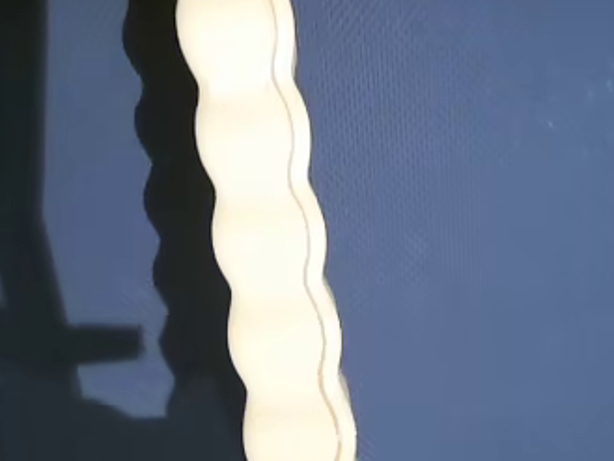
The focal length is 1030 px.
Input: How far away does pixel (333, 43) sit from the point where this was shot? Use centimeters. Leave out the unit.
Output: 13.0
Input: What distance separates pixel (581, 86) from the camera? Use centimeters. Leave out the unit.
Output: 12.9
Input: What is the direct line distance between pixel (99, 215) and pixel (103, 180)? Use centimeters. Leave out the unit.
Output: 0.5
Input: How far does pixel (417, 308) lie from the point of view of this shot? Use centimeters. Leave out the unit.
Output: 13.6
